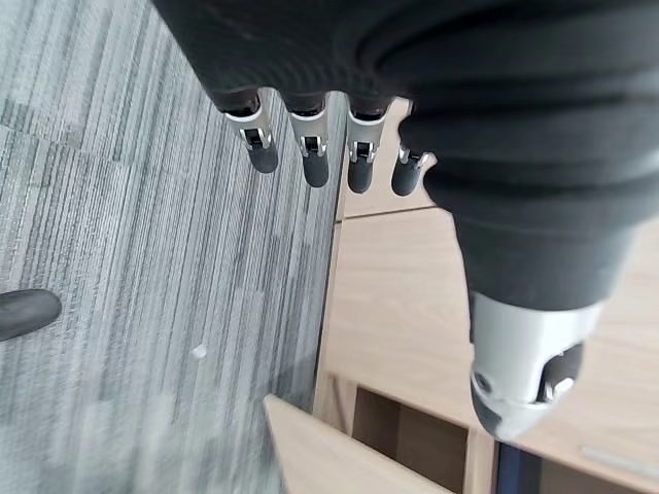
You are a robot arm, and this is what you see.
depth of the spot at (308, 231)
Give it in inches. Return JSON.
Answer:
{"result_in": 34.4}
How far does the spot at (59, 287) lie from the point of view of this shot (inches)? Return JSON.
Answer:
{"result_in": 20.6}
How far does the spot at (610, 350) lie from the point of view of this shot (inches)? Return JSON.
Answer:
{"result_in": 18.2}
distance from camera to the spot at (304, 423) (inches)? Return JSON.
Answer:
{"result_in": 26.4}
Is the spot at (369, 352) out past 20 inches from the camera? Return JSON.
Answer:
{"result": true}
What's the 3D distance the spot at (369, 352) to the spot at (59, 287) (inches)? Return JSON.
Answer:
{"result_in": 23.7}
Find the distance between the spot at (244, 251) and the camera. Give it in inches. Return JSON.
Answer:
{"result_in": 29.3}
